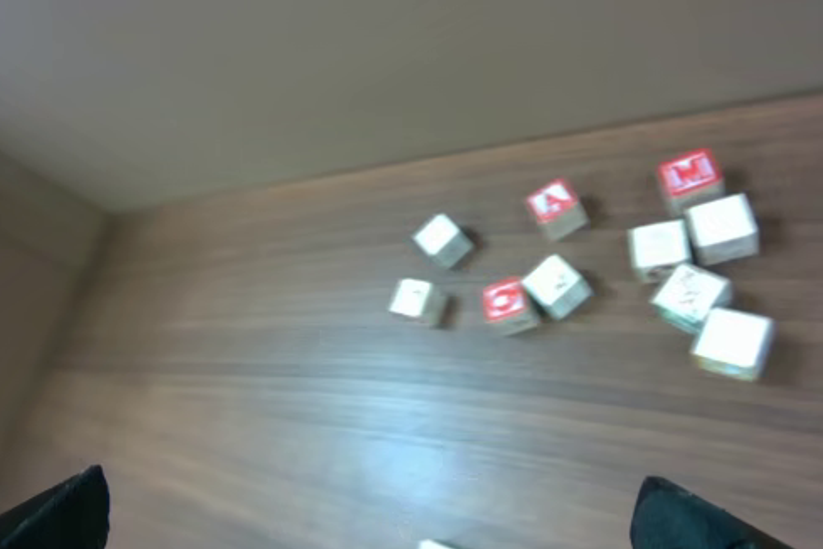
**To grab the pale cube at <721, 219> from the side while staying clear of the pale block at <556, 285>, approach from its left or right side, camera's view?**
Right

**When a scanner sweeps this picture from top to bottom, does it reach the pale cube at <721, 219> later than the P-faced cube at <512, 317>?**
No

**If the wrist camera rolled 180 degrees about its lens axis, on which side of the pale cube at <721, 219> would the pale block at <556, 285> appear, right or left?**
Right

